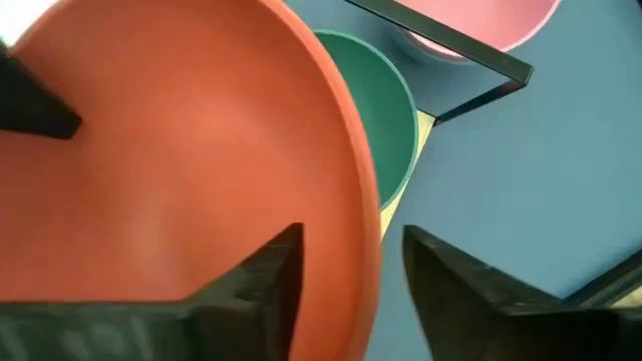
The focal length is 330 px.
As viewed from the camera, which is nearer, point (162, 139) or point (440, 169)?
point (162, 139)

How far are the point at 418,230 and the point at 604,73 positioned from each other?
393 millimetres

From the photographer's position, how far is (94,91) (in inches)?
5.26

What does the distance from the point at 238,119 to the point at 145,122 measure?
0.043m

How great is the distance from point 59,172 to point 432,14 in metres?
0.321

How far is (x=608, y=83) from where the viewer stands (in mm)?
347

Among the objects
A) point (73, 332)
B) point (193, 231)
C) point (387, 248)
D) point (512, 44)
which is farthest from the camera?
point (387, 248)

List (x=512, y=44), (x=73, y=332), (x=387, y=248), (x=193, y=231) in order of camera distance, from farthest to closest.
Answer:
(x=387, y=248)
(x=512, y=44)
(x=193, y=231)
(x=73, y=332)

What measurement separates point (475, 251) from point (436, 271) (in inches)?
11.90

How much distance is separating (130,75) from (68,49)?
0.021 metres

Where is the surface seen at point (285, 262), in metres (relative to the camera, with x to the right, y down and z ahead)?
(-0.009, 0.019, 0.078)

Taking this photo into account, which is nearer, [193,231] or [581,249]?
[193,231]

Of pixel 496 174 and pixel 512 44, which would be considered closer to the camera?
pixel 512 44

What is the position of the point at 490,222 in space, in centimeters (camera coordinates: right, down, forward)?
(17.6, 4.2, 34.5)

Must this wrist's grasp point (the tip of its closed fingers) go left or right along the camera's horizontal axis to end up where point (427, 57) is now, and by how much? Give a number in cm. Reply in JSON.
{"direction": "right", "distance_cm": 7.9}

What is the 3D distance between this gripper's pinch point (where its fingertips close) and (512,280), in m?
0.051

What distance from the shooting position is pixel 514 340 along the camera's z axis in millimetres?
52

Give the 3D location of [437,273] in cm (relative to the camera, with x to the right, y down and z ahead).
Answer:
(2.7, 2.2, 7.8)

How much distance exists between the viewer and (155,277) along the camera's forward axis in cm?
13.9

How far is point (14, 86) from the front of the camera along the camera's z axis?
0.368 ft

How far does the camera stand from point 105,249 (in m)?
0.138

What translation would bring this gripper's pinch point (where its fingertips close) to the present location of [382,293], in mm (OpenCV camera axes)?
(50, 98, 232)

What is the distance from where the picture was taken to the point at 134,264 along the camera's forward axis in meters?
0.140

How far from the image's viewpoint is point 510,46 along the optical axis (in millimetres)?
256

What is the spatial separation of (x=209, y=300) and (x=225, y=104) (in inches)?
3.84

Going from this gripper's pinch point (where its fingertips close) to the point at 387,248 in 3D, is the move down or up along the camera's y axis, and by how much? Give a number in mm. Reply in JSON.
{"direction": "down", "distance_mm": 51}

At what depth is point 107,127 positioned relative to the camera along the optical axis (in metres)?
0.141
